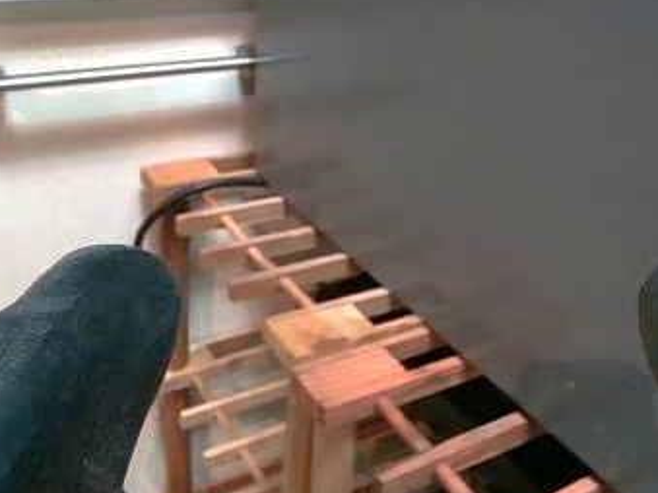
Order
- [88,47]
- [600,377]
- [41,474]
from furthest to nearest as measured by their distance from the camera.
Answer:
[88,47] > [600,377] > [41,474]

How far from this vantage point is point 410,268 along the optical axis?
17.75 inches

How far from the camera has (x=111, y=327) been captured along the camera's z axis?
82 mm

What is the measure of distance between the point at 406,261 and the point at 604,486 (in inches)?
6.17

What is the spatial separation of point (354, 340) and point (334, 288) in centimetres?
9.3

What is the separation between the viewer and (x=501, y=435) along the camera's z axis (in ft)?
1.26

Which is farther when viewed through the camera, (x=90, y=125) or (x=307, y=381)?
(x=90, y=125)

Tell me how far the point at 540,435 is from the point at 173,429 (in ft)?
1.28

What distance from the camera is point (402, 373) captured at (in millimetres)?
414

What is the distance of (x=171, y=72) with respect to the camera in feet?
1.80

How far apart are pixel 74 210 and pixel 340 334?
255mm

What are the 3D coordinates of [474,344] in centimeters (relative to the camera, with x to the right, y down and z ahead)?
(7.5, 5.1, 41.6)

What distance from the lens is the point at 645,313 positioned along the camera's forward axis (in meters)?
0.11

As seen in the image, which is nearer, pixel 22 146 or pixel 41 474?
pixel 41 474

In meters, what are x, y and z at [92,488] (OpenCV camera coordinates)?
(-0.022, 0.023, 0.077)

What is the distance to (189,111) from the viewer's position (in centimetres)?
59.2

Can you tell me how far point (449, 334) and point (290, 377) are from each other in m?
0.09

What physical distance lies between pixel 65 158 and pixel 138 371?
0.51 m

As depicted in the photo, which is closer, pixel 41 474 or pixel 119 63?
pixel 41 474

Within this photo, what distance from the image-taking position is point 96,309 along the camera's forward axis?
0.08 metres

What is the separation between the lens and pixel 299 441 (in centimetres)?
44.1

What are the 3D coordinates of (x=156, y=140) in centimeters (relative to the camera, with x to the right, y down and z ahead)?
(-12.9, -7.8, 59.3)

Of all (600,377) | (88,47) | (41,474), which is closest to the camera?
(41,474)
